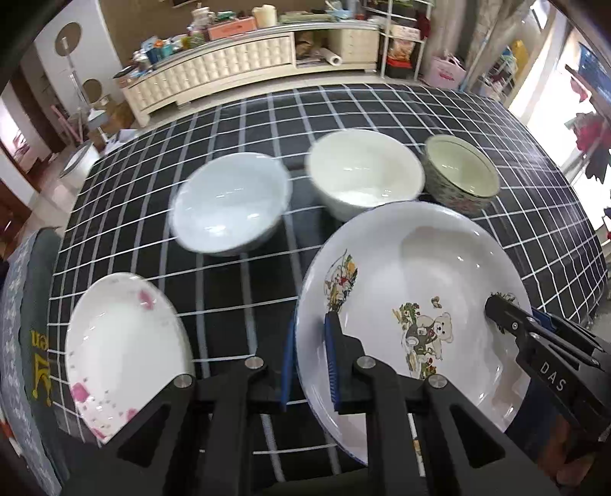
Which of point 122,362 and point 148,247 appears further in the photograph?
point 148,247

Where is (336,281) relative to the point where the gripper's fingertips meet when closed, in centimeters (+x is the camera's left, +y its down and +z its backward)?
(-1.6, -2.1, -0.4)

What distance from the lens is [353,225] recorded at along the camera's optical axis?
13.5cm

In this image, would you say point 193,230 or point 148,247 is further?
point 148,247

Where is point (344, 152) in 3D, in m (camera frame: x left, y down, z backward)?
(-0.039, -0.118, -0.244)

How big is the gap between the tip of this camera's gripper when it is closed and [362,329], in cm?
3.5

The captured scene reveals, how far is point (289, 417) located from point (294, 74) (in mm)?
1808

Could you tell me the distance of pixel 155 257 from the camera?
9.70 inches

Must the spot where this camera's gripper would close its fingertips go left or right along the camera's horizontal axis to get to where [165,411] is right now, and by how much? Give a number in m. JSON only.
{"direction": "left", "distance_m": 0.043}

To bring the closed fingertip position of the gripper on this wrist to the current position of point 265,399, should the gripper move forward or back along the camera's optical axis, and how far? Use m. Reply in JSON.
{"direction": "back", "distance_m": 0.069}

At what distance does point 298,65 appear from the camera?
1231 mm

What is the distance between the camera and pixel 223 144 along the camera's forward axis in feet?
1.073

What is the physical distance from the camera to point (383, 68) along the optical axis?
1259 mm

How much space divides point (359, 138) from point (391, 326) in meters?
0.205

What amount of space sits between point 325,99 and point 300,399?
1.549 ft

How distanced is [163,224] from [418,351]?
1.034 ft

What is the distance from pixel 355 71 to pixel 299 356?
1.942m

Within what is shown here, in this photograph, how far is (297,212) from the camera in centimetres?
26.2

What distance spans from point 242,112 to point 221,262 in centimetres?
30.7

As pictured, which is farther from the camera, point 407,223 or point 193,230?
point 193,230

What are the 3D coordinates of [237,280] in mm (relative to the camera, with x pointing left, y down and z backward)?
(73, 24, -231)

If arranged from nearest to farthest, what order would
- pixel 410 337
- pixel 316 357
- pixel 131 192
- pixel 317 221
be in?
1. pixel 316 357
2. pixel 410 337
3. pixel 317 221
4. pixel 131 192

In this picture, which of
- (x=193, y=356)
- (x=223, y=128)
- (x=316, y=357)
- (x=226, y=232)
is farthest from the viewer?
(x=223, y=128)

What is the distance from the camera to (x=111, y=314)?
0.185 meters

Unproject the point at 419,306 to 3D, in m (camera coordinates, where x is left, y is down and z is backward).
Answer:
(-0.074, 0.034, -0.141)

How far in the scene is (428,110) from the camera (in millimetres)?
362

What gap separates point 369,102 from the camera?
36.9 cm
